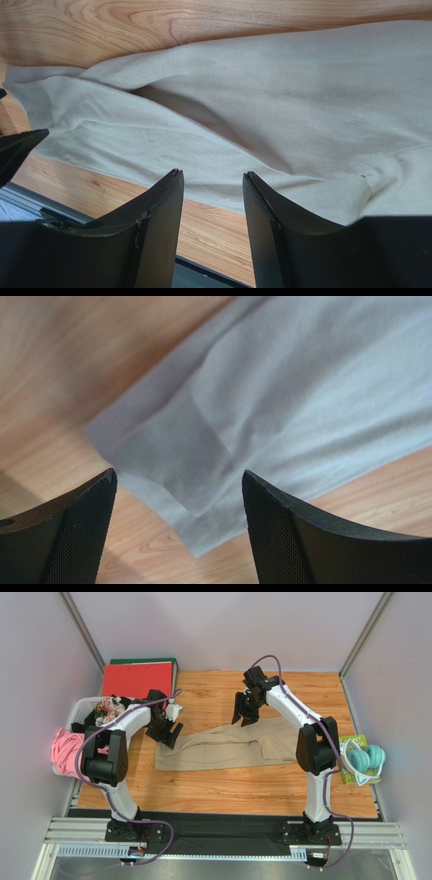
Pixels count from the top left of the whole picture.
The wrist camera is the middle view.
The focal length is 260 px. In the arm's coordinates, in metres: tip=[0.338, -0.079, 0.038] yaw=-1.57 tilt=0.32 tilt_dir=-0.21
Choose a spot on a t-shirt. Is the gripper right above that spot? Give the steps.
T-shirt: pixel (280, 397)
Where the gripper would land: (176, 456)
Offset right in the image ≈ 0.060 m
Offset up in the image ≈ 0.039 m
Image right, in the arm's axes = (cos(yaw), sin(yaw)) = (cos(-1.57), sin(-1.57)) = (0.001, -1.000)
Image up, in the arm's axes = (-sin(yaw), cos(yaw)) = (1.000, 0.001)
Move = offset right * image right + offset up * image up = 0.060 * (0.001, -1.000) + 0.039 * (1.000, 0.001) = (0.039, -0.060) m
Goal = tip + move = (0.338, -0.079) + (0.039, -0.060) = (0.377, -0.139) m
Distance to move = sqrt(0.039^2 + (-0.060)^2) = 0.072 m
Lined up (within 0.02 m)? 0.072 >= 0.02, so no
